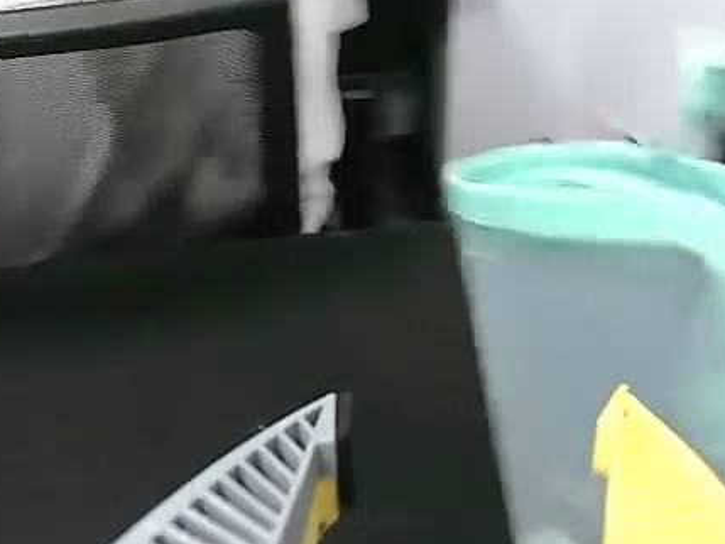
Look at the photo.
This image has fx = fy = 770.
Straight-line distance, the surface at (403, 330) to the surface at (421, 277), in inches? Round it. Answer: 2
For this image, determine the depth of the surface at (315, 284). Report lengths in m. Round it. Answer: 0.50
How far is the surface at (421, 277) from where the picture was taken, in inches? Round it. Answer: 20
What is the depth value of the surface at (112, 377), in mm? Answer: 439
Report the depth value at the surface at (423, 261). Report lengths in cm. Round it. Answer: 51
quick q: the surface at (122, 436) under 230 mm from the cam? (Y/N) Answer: N
